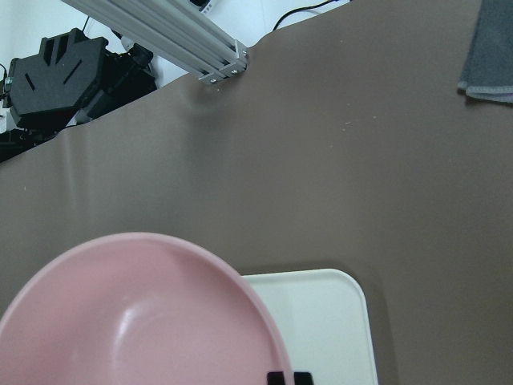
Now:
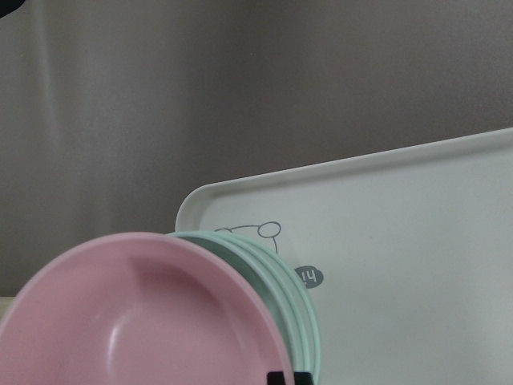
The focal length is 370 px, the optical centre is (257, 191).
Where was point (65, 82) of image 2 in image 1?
[83, 197]
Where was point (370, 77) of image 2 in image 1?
[245, 223]
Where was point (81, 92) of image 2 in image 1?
[92, 206]
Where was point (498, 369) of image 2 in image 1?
out of view
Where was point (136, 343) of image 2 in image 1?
out of view
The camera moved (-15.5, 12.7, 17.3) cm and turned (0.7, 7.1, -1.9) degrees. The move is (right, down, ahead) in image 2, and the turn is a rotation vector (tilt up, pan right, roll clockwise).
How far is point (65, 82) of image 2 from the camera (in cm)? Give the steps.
Match in image 1: (83, 197)
Lens distortion: small
With the camera's turn undone = (83, 197) rotated by (-0.7, -7.1, 1.9) degrees = (23, 195)
Disparity in y = 195 - 82 = 113 px
Pixels from centre = 195 - 191 = 4 px
Depth = (focal length * move down - pixels from centre * move ahead) / disparity = (370 * 12.7 - 4 * 17.3) / 113 = (4699 - 69.2) / 113 = 4629.8 / 113 = 41.0 cm
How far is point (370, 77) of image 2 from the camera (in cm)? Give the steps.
Match in image 1: (245, 223)
Lens distortion: small
With the camera's turn undone = (245, 223) rotated by (-0.7, -7.1, 1.9) degrees = (197, 227)
Disparity in x = 197 - 370 = -173 px
Pixels from centre = 197 - 257 = -60 px
Depth = (focal length * move right - pixels from centre * move ahead) / disparity = (370 * (-15.5) - (-60) * 17.3) / (-173) = (-5735 - (-1038)) / (-173) = -4697 / (-173) = 27.2 cm
